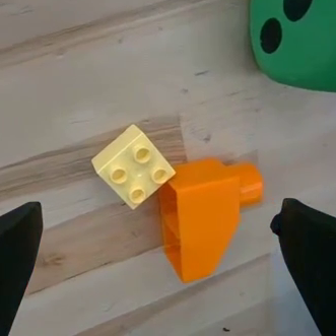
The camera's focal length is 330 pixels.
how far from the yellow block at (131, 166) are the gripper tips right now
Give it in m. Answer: Approximately 0.062 metres
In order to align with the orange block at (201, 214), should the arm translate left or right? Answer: Right
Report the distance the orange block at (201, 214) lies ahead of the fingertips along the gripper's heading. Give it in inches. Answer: Approximately 2.3 inches
